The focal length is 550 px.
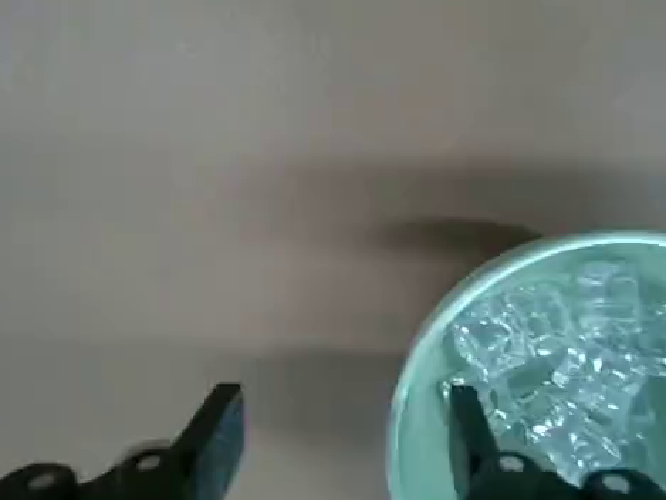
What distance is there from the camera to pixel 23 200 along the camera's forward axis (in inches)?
7.69

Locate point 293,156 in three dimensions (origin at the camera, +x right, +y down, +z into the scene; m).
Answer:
(-0.013, -0.031, 0.186)

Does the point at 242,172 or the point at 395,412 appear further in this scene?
the point at 242,172

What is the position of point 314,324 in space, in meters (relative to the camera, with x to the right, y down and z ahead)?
(-0.006, 0.026, 0.198)

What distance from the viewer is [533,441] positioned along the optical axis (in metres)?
0.17

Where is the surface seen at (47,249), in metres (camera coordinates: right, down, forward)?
(-0.098, 0.000, 0.198)

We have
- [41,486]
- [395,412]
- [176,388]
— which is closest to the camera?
[41,486]

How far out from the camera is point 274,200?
0.623 ft

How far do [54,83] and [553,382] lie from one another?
0.616 feet

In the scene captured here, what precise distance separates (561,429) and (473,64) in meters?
0.12

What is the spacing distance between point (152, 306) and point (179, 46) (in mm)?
89

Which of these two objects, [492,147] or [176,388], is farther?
[176,388]

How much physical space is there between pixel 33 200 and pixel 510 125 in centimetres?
16.4

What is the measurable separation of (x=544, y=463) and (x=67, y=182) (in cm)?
18.1

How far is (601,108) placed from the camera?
0.575ft

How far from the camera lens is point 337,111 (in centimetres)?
18.2

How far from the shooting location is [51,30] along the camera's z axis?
0.601 ft

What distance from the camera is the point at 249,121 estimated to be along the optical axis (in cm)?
18.5

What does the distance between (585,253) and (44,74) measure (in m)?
0.18

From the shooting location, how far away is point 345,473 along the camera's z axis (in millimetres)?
209

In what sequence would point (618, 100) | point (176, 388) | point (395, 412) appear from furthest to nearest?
1. point (176, 388)
2. point (618, 100)
3. point (395, 412)

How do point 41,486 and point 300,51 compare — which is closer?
point 41,486

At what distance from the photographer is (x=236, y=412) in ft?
0.48
